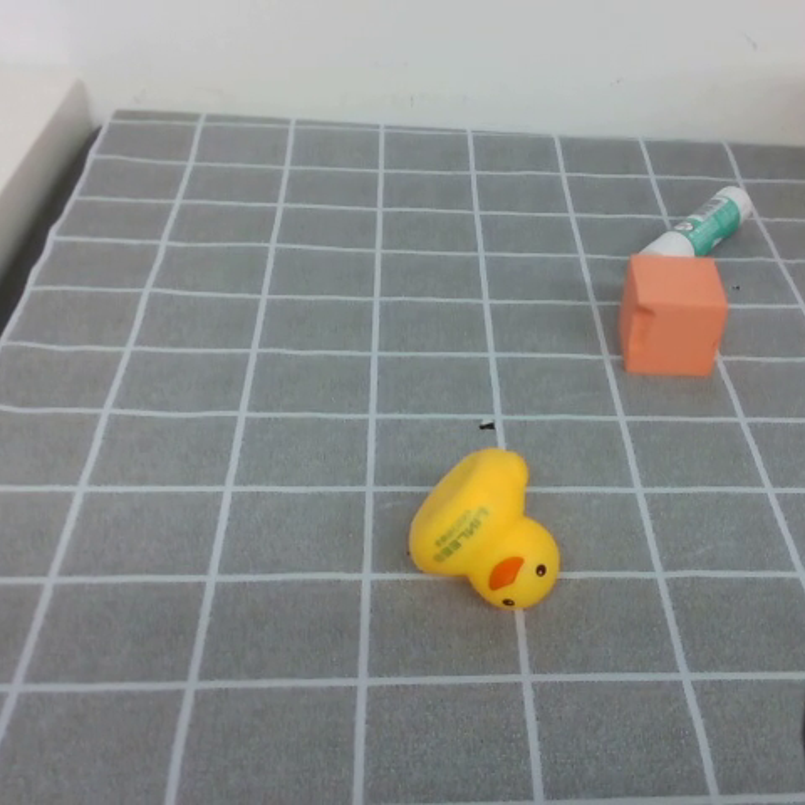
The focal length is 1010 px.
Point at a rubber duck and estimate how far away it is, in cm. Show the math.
Location: (472, 529)
Edge pixels: (429, 493), (560, 555)
Span in pixels = sqrt((560 - 429)^2 + (555 - 493)^2) = 145 px
Real span ≈ 4.5 cm
Depth = focal length * real span / span in pixels = 1010 * 4.5 / 145 = 31.3 cm
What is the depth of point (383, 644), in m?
0.296
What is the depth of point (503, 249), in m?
0.467
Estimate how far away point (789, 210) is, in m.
0.514
